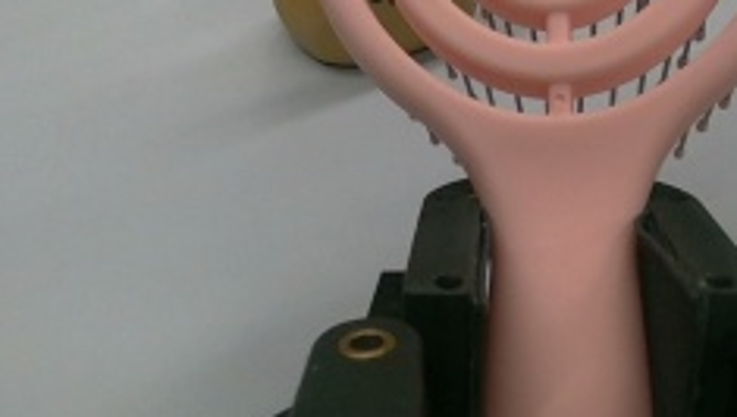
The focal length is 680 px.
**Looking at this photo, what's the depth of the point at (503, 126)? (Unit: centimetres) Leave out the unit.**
7.8

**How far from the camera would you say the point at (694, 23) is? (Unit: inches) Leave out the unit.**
2.8

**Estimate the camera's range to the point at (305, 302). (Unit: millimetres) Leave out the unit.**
203

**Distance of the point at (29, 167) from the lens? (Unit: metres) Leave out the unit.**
0.256

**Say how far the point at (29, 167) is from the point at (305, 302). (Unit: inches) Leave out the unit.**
4.6

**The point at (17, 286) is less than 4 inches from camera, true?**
No

